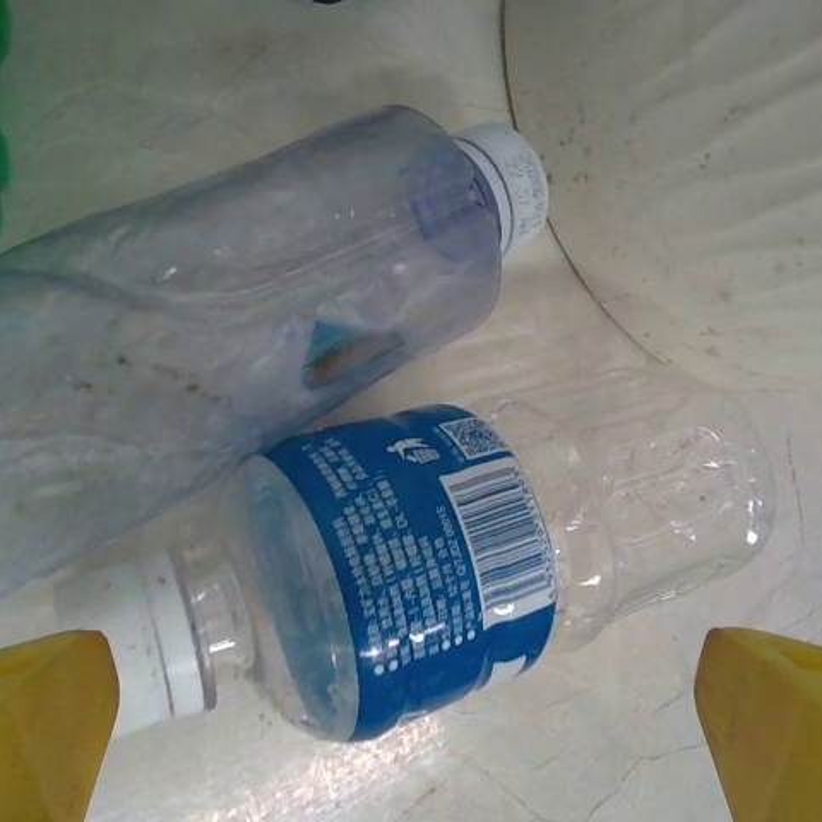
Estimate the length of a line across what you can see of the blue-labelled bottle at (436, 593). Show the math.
True size ≈ 5.6 cm
Edge pixels: (362, 421), (477, 687)
Apparent size = √((477 − 362)² + (687 − 421)²) = 290 px
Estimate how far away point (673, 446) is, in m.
0.16
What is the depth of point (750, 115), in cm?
13.8
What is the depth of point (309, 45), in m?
0.17
